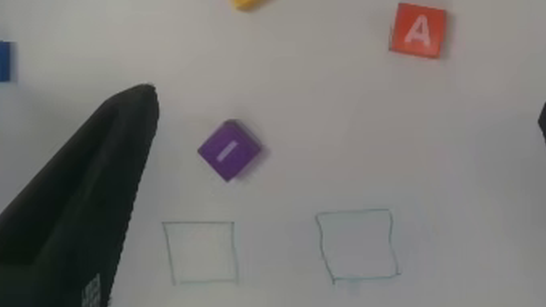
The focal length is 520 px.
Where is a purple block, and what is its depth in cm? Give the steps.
Position in the image: (232, 148)
Endpoints: (212, 167), (246, 133)
Size in the image = √((246 − 212)² + (167 − 133)²) = 48 px
True size ≈ 3.2 cm
Distance = focal length × true size ÷ size in the image = 520 × 3.2 ÷ 48 = 34.7 cm
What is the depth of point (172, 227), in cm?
37.2
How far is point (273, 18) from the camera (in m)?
0.347
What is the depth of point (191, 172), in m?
0.366
